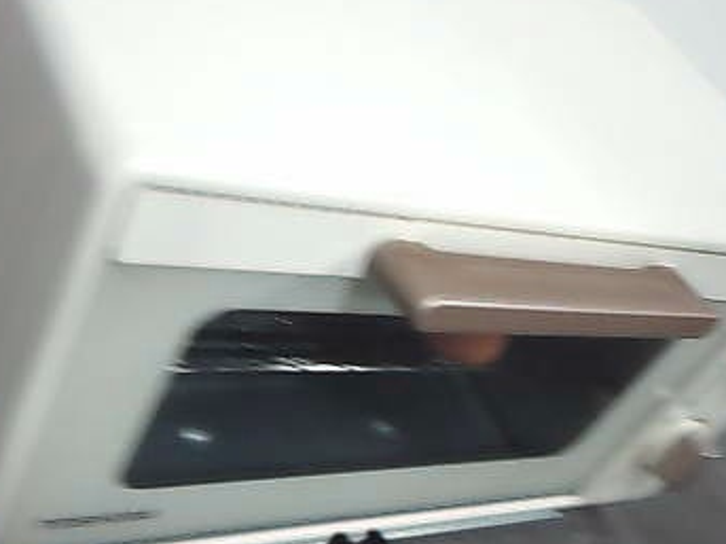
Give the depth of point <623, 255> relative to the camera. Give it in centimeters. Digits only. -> 32.7
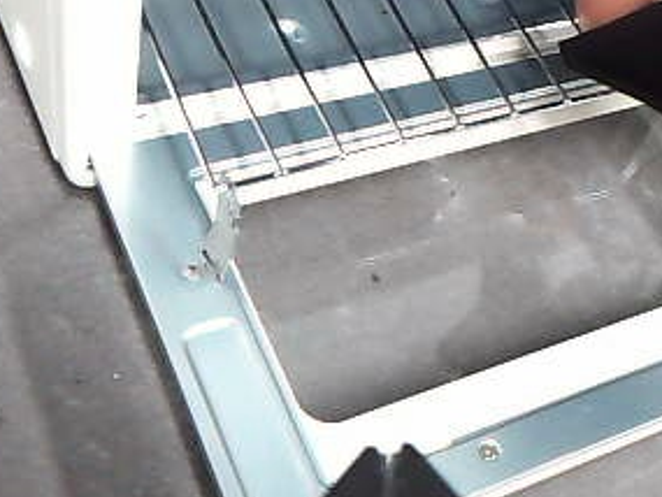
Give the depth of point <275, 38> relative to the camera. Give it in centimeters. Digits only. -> 45.0
